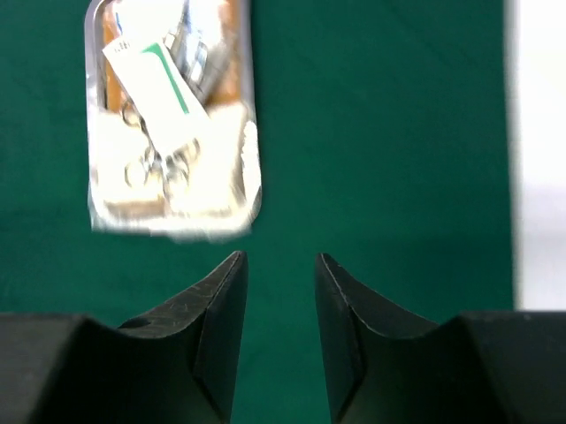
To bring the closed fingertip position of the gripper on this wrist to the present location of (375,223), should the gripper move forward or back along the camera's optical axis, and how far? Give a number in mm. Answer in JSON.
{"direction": "forward", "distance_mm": 147}

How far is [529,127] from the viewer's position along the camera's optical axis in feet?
0.856

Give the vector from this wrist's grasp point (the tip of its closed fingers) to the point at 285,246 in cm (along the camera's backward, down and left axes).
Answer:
(-17.1, 1.4, -0.7)

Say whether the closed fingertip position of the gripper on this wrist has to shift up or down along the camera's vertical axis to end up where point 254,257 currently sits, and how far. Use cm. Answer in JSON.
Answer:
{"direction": "down", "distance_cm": 2.5}

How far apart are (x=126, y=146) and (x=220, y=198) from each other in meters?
0.117

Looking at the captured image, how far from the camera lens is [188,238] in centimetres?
34.8

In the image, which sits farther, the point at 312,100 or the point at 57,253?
the point at 57,253

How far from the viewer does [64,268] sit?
394mm

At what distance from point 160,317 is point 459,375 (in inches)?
2.50

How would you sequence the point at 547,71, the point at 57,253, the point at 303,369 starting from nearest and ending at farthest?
the point at 547,71 → the point at 303,369 → the point at 57,253

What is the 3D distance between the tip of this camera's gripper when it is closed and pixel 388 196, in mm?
173

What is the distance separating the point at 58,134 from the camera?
39.1 cm

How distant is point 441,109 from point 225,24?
0.673ft

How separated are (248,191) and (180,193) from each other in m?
0.068

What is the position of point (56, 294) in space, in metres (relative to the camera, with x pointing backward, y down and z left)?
(-0.399, 0.097, 0.261)

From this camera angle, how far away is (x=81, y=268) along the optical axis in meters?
0.387

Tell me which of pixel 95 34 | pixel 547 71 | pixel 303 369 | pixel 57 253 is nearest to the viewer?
pixel 547 71

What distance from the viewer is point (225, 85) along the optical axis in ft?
1.041

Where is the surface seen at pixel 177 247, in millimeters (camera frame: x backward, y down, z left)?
(-353, 38, 105)

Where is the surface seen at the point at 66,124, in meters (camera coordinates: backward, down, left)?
(-0.387, -0.096, 0.241)

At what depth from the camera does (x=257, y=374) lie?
0.332 meters

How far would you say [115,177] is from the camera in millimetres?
352

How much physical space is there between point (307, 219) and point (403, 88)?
136mm

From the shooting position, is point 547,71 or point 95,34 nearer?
point 547,71

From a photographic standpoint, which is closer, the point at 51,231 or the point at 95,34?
the point at 95,34

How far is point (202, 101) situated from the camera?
31.8cm

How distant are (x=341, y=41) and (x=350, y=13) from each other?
0.024 m
